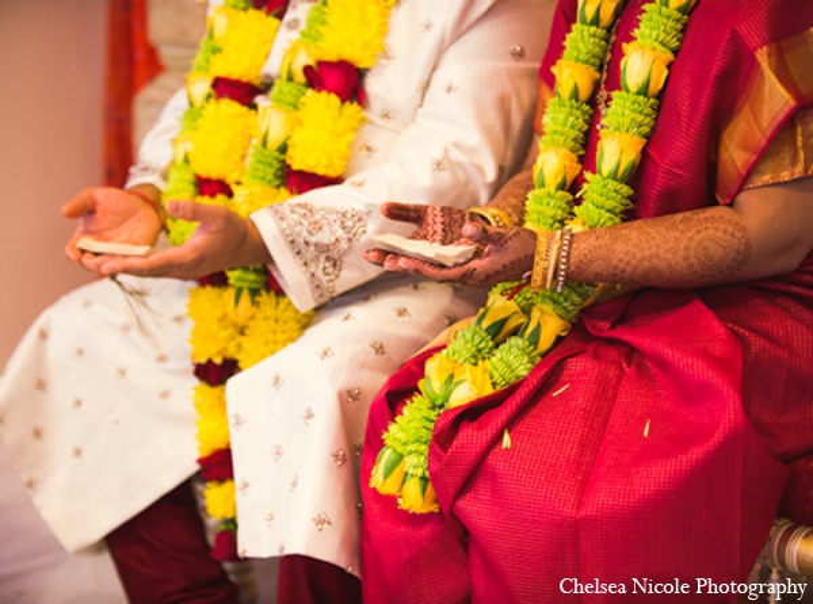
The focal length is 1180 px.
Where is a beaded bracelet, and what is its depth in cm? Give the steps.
Location: (564, 259)
Edge pixels: (558, 293), (569, 226)
Size in pixels = √((569 - 558)² + (293 - 226)²) = 68 px
Real size ≈ 6.7 cm
Distance from the camera = focal length · real size / size in pixels = 1180 · 6.7 / 68 = 116.3 cm
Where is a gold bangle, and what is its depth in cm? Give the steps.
Location: (541, 259)
Edge pixels: (535, 290), (546, 230)
Size in pixels = √((546 - 535)² + (290 - 230)²) = 61 px
Real size ≈ 6.0 cm
Distance from the camera = focal length · real size / size in pixels = 1180 · 6.0 / 61 = 116.1 cm
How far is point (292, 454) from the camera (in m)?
1.306
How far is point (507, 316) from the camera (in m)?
1.241
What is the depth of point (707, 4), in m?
1.167
